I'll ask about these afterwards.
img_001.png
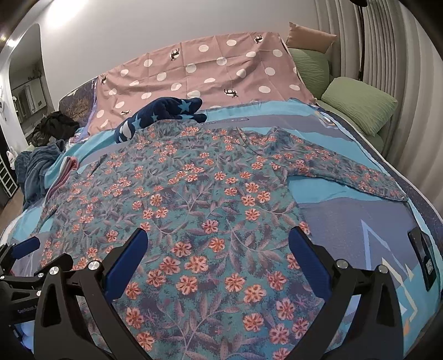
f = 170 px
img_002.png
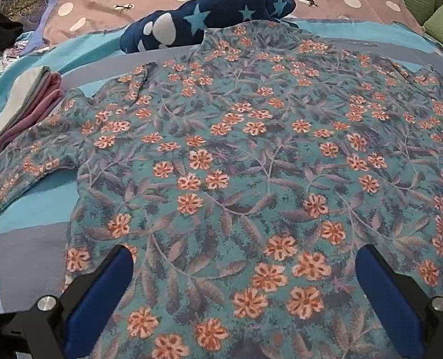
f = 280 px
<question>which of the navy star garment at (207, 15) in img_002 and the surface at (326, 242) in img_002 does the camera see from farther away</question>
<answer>navy star garment at (207, 15) in img_002</answer>
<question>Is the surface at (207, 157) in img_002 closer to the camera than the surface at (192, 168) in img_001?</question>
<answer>Yes.</answer>
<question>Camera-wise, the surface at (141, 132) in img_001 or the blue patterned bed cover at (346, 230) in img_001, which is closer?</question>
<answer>blue patterned bed cover at (346, 230) in img_001</answer>
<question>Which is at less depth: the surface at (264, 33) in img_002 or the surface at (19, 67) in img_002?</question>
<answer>surface at (264, 33) in img_002</answer>
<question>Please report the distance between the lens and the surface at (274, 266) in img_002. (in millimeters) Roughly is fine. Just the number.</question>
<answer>159</answer>
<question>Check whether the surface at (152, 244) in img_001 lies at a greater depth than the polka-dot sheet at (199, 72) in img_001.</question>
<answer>No.</answer>
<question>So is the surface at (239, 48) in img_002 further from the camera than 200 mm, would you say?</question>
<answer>Yes.</answer>
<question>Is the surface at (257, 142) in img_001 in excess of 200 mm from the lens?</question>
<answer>Yes.</answer>
